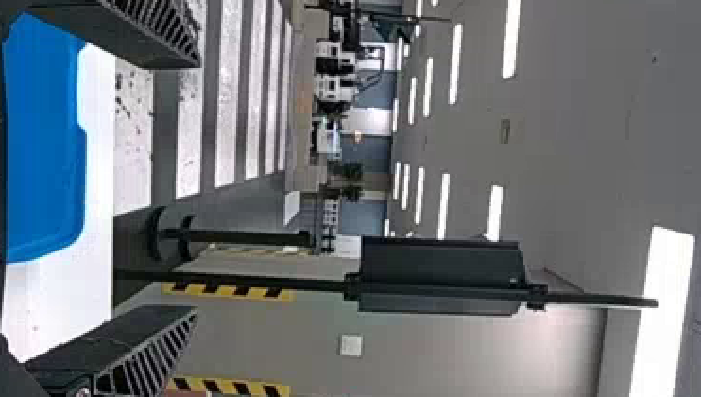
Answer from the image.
Input: the depth at the spot at (x=352, y=133)?
[1] 77.6 feet
[2] 142.1 feet
[3] 23.1 feet
[4] 42.4 feet
Output: [4] 42.4 feet
Input: the depth at the spot at (x=433, y=276)?
[1] 1.6 feet
[2] 5.8 feet
[3] 3.0 feet
Output: [2] 5.8 feet
Input: the depth at the spot at (x=376, y=195)?
[1] 72.4 feet
[2] 42.8 feet
Output: [2] 42.8 feet
Input: the depth at the spot at (x=235, y=59)?
[1] 11.8 feet
[2] 19.3 feet
[3] 51.9 feet
[4] 31.7 feet
Output: [1] 11.8 feet
